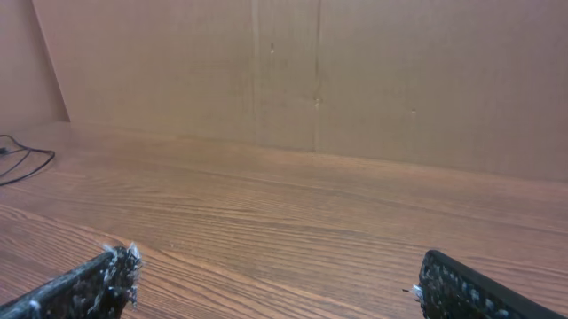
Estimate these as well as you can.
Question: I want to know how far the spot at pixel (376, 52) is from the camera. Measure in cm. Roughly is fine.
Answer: 54 centimetres.

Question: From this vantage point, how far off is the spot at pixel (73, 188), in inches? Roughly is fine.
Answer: 21 inches.

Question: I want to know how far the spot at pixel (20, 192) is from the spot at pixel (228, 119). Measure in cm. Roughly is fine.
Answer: 43 centimetres.

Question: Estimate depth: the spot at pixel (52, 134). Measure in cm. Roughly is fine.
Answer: 83 centimetres.

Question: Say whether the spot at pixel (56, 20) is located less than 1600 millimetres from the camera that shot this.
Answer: Yes.

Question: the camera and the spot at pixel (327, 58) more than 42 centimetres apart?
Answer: Yes.

